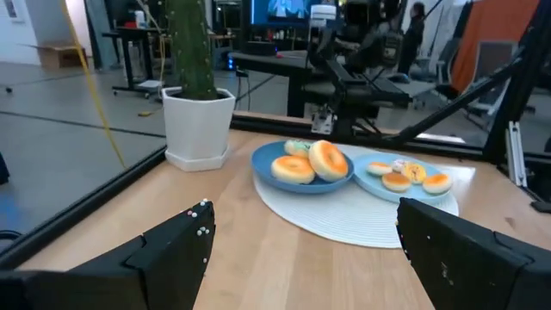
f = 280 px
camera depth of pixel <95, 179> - 198.8 centimetres
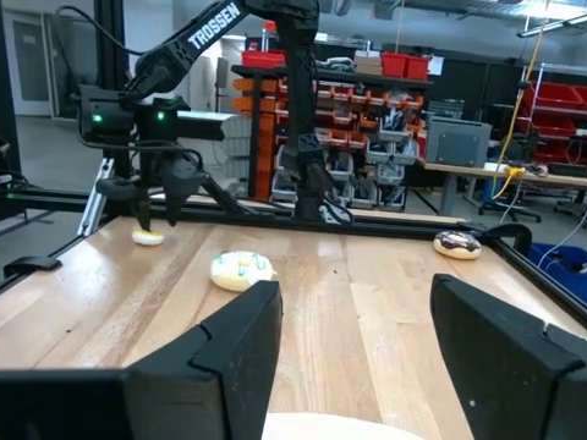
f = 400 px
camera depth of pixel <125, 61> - 66.2 centimetres
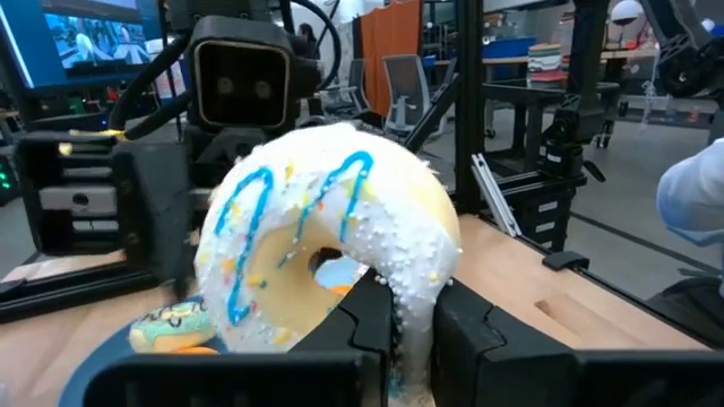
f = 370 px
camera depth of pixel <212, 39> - 17.4 centimetres
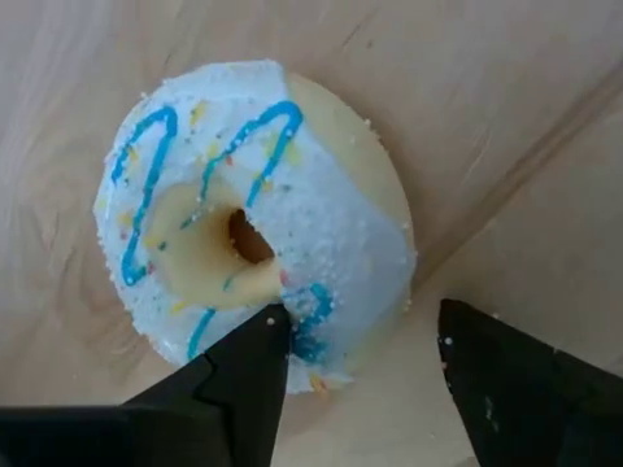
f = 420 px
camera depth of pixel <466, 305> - 9.8 centimetres
